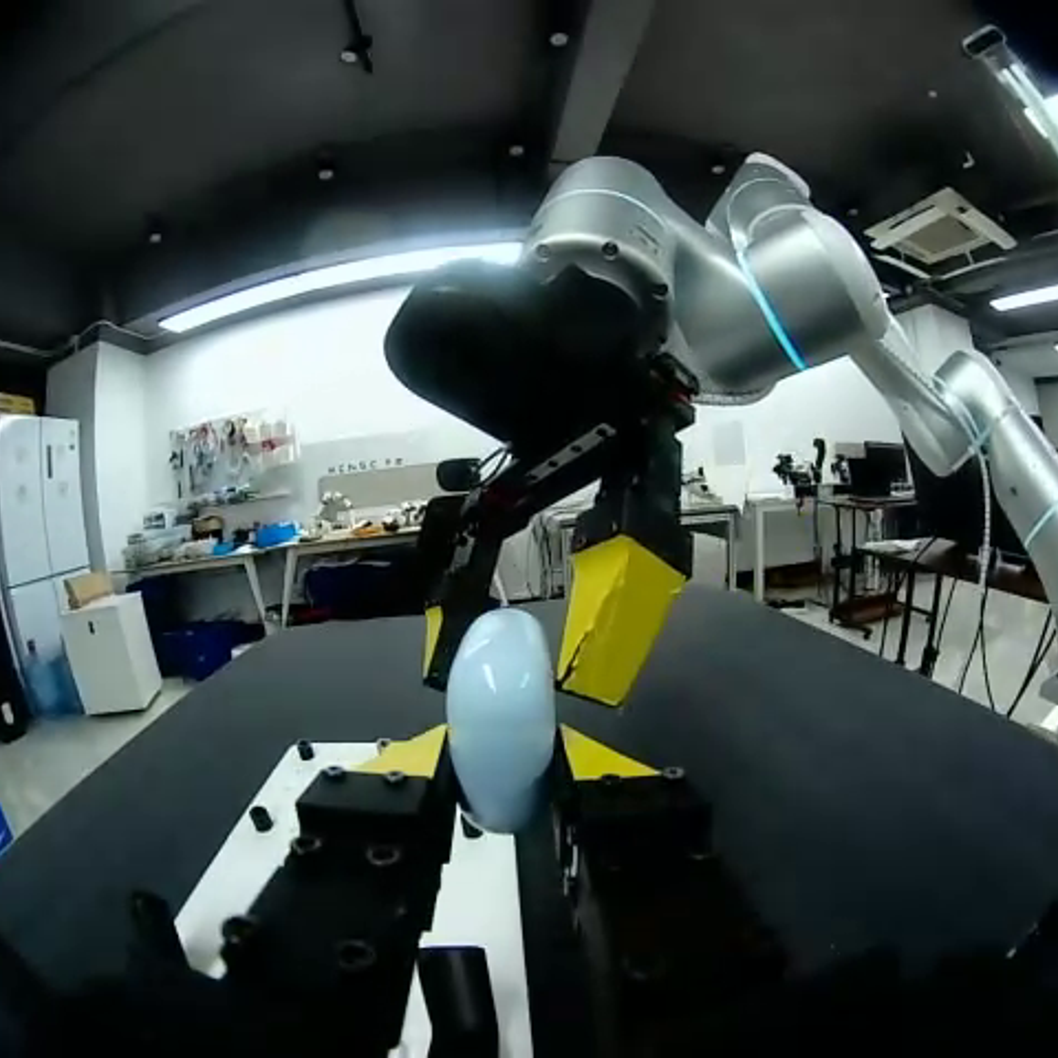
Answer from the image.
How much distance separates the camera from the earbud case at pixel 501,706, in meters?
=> 0.096 meters
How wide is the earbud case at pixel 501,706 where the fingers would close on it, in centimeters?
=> 2.4 centimeters
